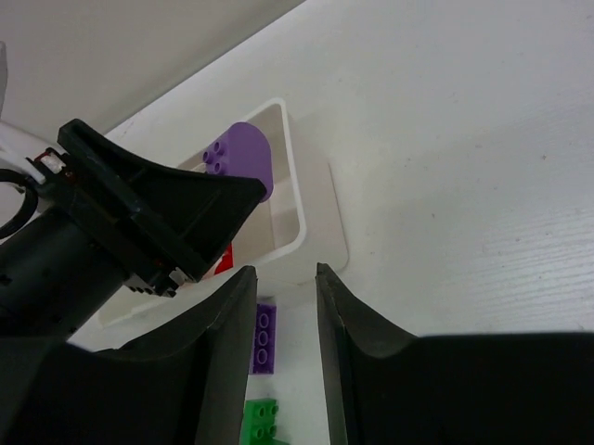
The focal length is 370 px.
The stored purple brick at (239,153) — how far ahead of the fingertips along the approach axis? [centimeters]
roughly 12.2 centimeters
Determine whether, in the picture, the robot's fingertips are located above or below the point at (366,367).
above
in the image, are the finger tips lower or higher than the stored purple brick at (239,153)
lower
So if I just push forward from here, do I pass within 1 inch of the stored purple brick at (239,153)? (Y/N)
N
